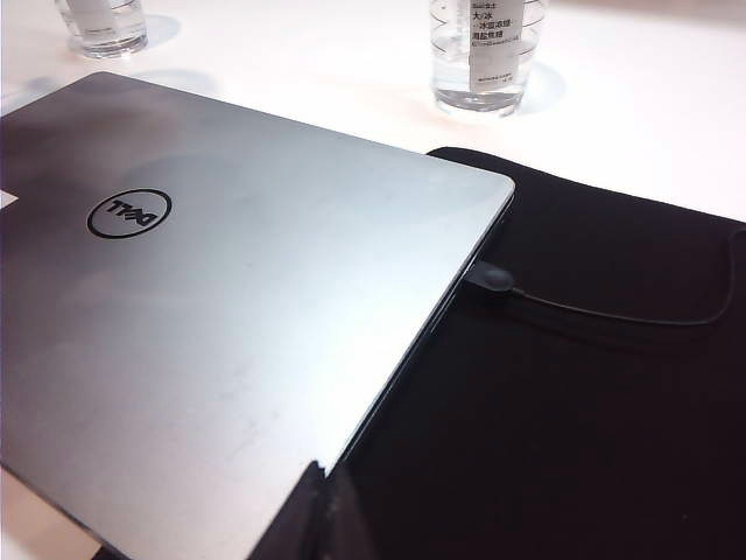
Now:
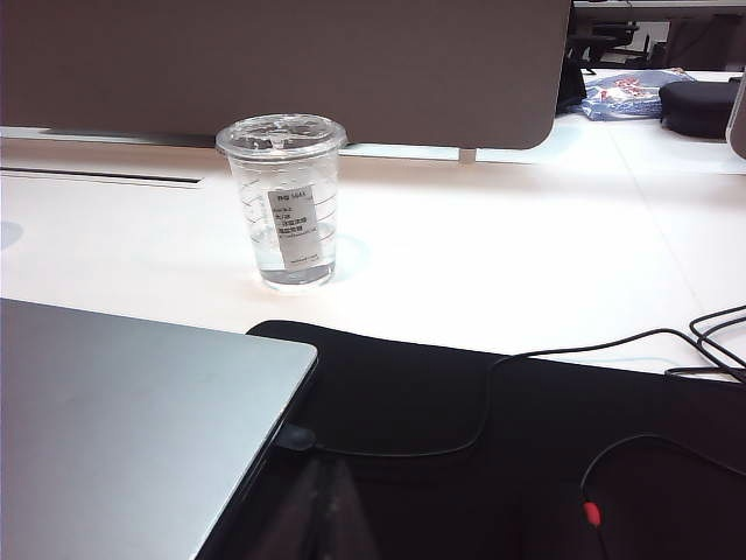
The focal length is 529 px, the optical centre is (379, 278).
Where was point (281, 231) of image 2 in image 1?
[476, 36]
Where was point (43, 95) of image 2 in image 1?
out of view
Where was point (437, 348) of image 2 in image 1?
[655, 203]
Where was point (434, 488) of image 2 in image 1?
[659, 362]
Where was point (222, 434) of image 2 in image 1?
[409, 259]
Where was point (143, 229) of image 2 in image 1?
[301, 34]
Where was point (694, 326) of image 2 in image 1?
out of view
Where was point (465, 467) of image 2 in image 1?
[700, 345]
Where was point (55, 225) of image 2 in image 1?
[211, 22]
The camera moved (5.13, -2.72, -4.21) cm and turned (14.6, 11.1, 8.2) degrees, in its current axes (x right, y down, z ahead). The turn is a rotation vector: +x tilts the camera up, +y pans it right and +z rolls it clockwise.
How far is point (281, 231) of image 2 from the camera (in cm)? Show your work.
Same point in image 1: (476, 36)
Lens distortion: small
Without the rotation = (476, 36) rotated by (-14.6, -11.1, -8.2) degrees = (346, 183)
Parallax in x = 346 - 281 = 65 px
Pixels from centre = 346 - 379 = -33 px
Depth = (focal length * move right - pixels from centre * move ahead) / parallax = (529 * 5.13 - (-33) * (-4.21)) / 65 = (2713.77 - 138.93) / 65 = 2574.84 / 65 = 39.6 cm
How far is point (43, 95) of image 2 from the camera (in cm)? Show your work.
Same point in image 1: out of view, so can't triangulate
Depth ≈ 77.6 cm
